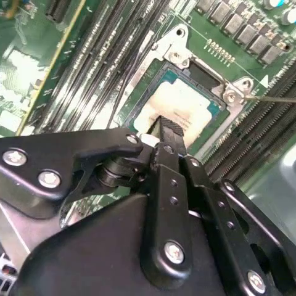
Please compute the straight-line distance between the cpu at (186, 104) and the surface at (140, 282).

12.5 centimetres

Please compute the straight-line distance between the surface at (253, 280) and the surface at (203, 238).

2.2 centimetres

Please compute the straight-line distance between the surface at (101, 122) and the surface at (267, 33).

12.4 centimetres

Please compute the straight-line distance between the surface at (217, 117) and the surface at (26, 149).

13.4 centimetres

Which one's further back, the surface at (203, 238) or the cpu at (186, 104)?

the cpu at (186, 104)

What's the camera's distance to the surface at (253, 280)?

6.7 centimetres

